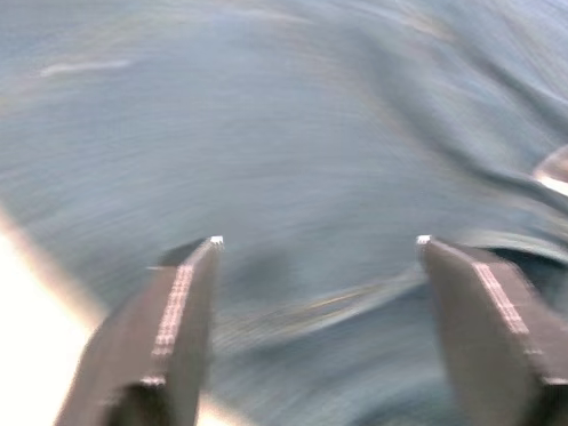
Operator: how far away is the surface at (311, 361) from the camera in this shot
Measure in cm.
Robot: Depth: 14.2 cm.
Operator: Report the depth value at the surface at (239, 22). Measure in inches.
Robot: Approximately 8.3 in.
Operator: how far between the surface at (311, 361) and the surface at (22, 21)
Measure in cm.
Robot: I get 16.1 cm.
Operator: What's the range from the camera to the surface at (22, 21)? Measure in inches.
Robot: Depth: 6.7 in.
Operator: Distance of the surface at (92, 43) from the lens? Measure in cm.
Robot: I'd say 17.7 cm.
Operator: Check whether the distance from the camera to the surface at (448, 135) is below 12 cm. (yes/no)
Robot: No
